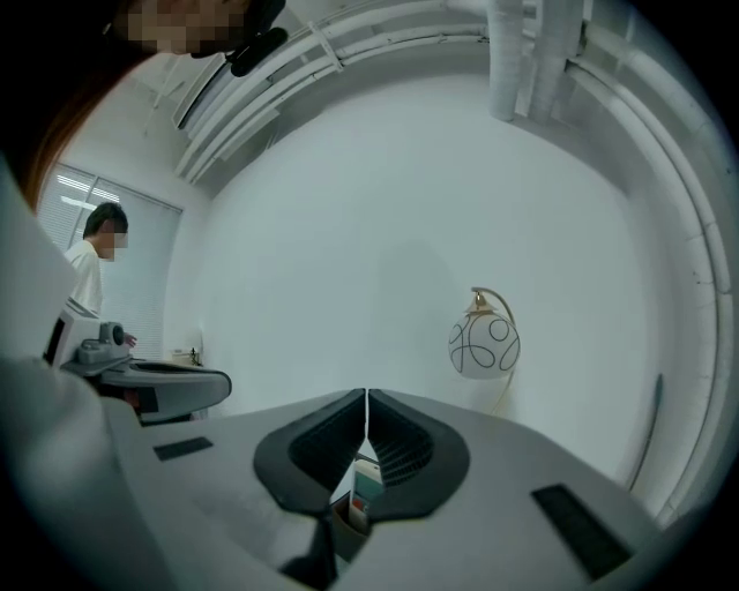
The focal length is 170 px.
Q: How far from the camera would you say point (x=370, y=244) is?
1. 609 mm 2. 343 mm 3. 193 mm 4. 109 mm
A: 1
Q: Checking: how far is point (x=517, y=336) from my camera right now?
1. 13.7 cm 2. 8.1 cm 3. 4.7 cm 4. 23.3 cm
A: 4
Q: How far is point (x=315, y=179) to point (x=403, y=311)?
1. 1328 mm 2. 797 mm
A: 2
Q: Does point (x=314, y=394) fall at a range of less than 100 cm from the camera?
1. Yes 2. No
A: 1
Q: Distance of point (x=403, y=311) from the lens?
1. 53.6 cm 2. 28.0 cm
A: 1
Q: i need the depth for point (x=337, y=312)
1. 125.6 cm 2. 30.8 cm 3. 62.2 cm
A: 3
